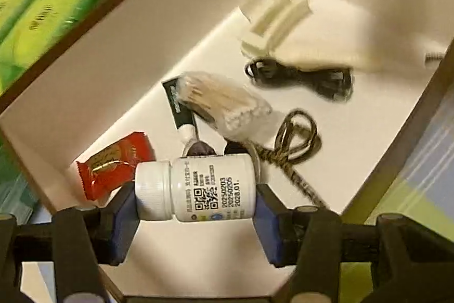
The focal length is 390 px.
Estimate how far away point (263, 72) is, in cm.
34.9
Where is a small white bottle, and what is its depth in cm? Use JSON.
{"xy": [195, 187], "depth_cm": 13.9}
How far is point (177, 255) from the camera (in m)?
0.288
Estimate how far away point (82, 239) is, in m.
0.085
